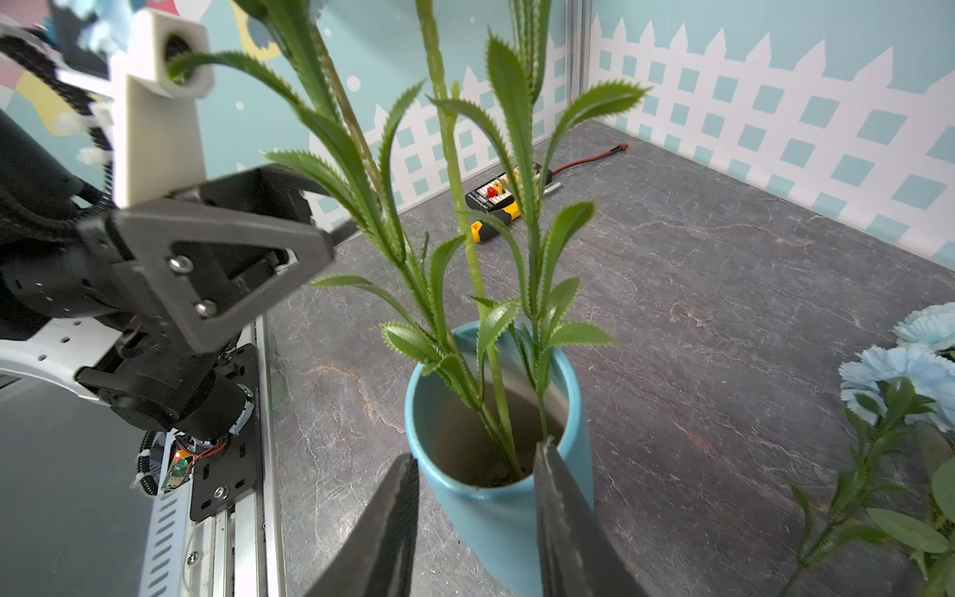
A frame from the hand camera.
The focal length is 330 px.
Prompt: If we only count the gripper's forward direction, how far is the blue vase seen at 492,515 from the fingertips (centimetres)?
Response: Only counting the approach direction, the blue vase seen at 492,515 is forward of the fingertip plane by 1 cm.

